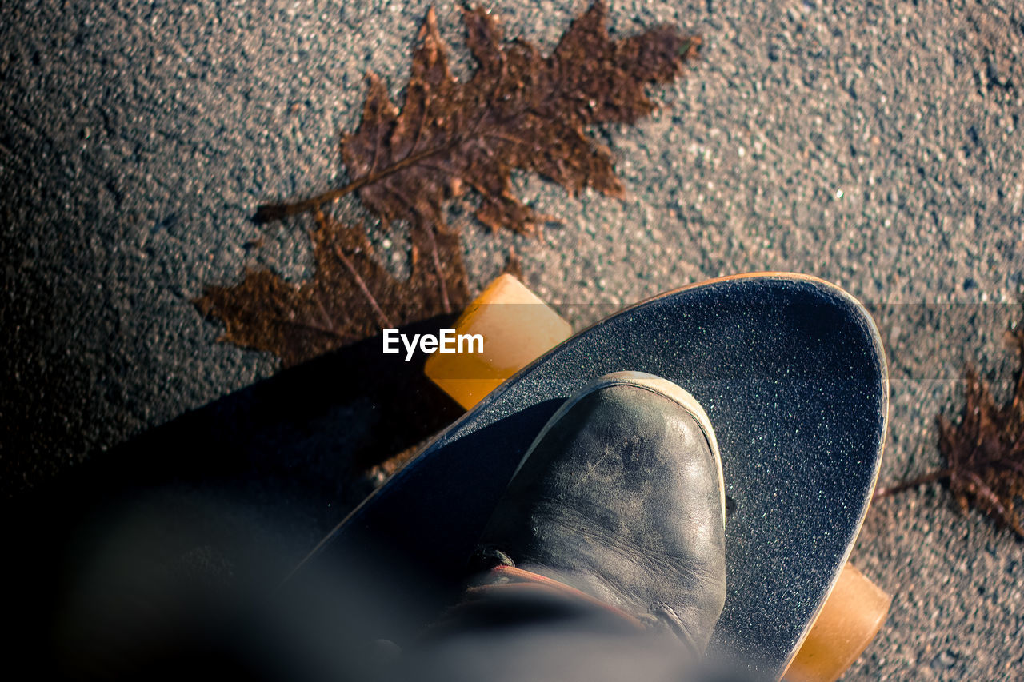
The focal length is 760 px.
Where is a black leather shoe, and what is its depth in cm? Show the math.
Location: (622, 505)
Edges: (571, 398), (697, 652)
Span in pixels = sqrt((697 - 571)**2 + (652 - 398)**2) = 284 px
True span ~ 12.6 cm
Depth = focal length * true span / span in pixels = 760 * 12.6 / 284 = 33.7 cm
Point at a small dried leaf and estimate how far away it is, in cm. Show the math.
Location: (335, 295)
Edges: (204, 313), (460, 266)
Span in pixels = sqrt((460 - 204)**2 + (313 - 266)**2) = 260 px
True span ~ 13.9 cm
Depth = focal length * true span / span in pixels = 760 * 13.9 / 260 = 40.6 cm
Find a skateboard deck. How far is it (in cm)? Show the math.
Location: (758, 416)
Edges: (295, 572), (885, 412)
Span in pixels = sqrt((885 - 295)**2 + (572 - 412)**2) = 611 px
True span ~ 29.4 cm
Depth = focal length * true span / span in pixels = 760 * 29.4 / 611 = 36.6 cm
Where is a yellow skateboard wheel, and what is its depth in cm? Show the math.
Location: (502, 340)
Edges: (442, 388), (543, 301)
Span in pixels = sqrt((543 - 442)**2 + (388 - 301)**2) = 133 px
True span ~ 6.6 cm
Depth = focal length * true span / span in pixels = 760 * 6.6 / 133 = 37.7 cm
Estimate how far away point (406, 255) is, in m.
0.411
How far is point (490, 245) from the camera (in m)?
0.413
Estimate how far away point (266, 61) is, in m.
0.416
